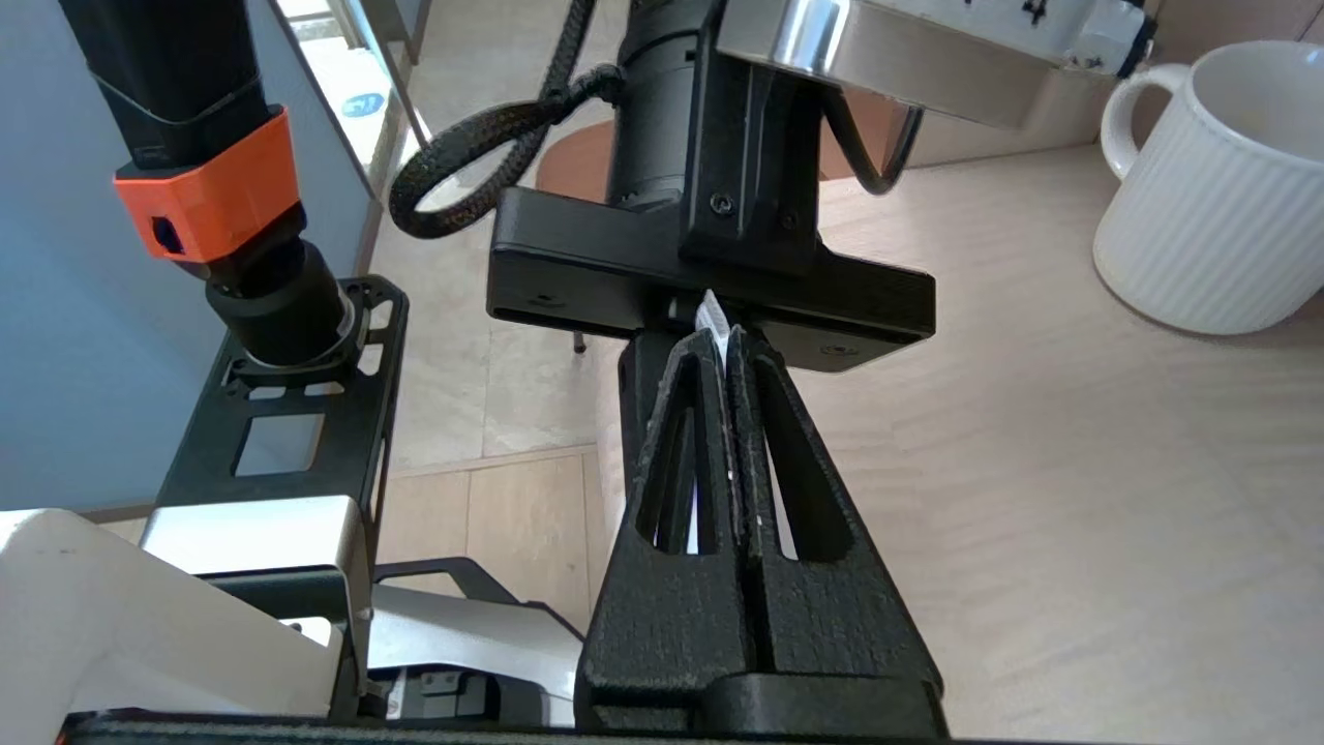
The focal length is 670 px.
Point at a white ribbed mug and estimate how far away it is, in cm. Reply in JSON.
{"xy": [1211, 196], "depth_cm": 27.2}
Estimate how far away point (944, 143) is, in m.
0.396
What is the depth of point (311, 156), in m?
1.408
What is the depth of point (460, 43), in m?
2.278
